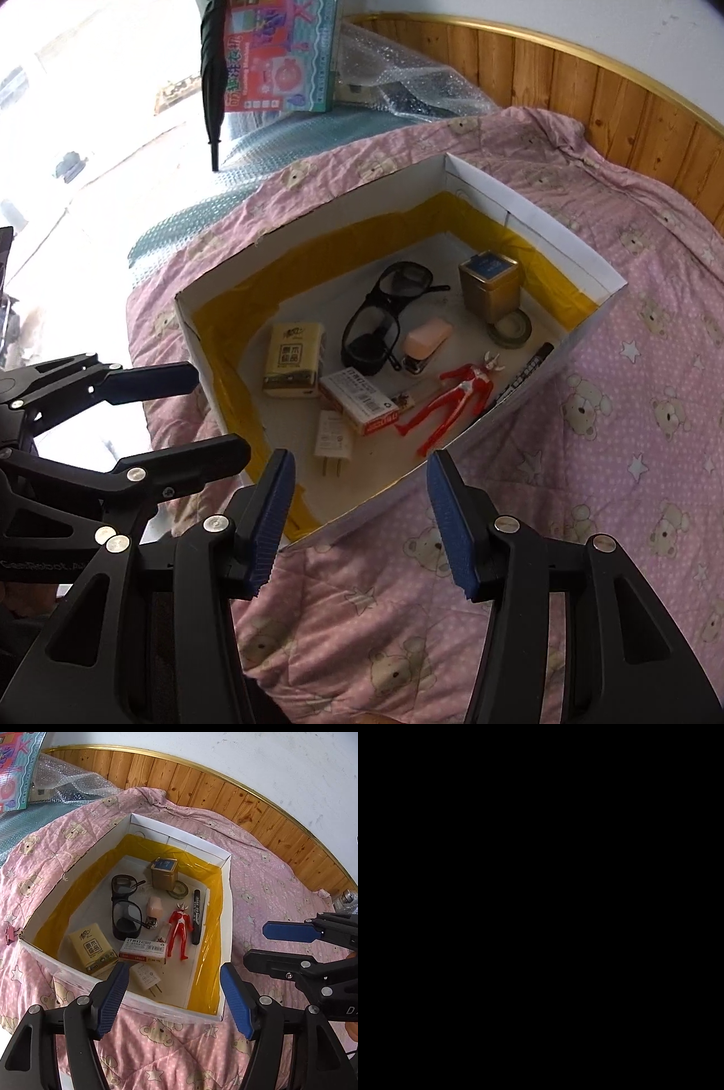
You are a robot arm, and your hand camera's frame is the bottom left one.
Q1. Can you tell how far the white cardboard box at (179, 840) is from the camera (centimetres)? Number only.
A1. 33.1

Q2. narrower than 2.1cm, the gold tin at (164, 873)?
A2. No

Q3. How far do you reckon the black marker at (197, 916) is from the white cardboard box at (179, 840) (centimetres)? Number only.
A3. 15.9

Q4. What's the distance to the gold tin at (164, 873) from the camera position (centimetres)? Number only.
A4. 34.0

